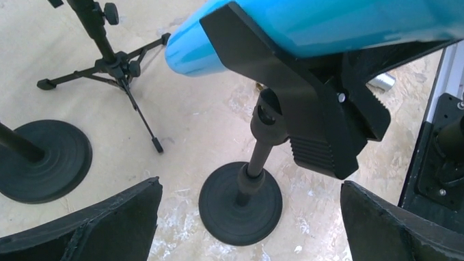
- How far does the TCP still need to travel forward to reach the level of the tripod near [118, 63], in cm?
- About 23.5 cm
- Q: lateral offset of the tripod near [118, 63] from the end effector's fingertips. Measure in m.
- Left by 0.179 m
